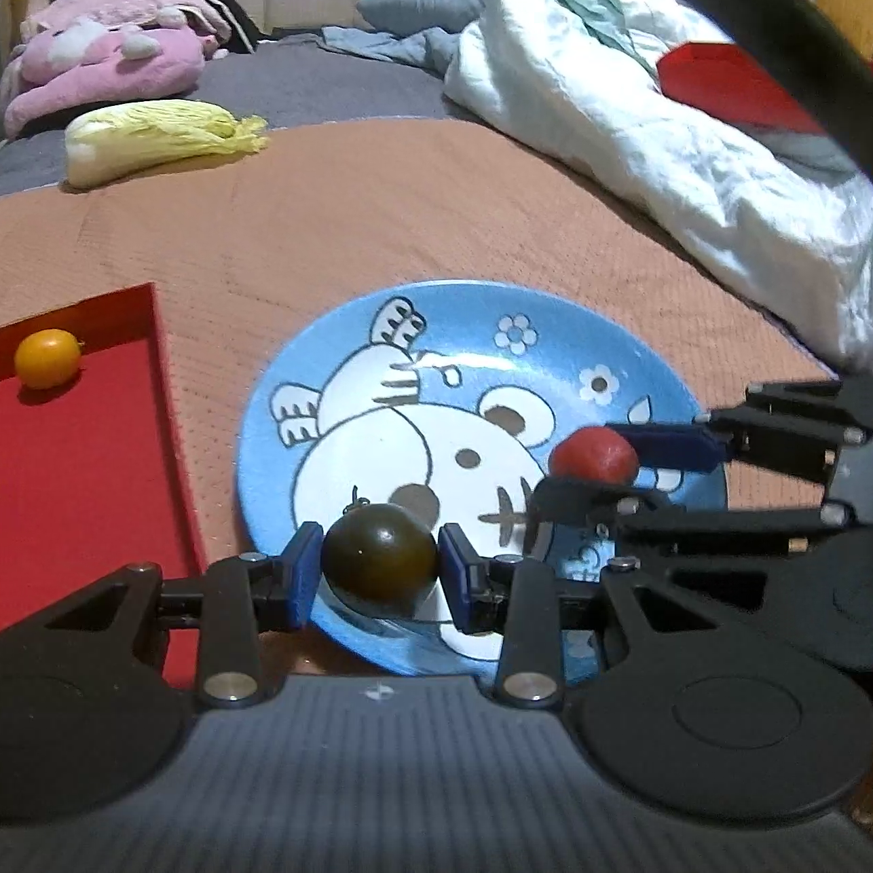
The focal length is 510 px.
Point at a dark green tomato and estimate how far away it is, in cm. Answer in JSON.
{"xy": [380, 552], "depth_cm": 14.2}
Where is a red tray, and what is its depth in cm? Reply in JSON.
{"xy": [75, 476], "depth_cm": 19.6}
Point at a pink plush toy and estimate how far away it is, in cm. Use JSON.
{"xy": [85, 62], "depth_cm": 57.1}
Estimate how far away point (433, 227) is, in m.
0.35
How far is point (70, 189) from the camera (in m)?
0.41
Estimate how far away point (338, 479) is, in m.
0.21
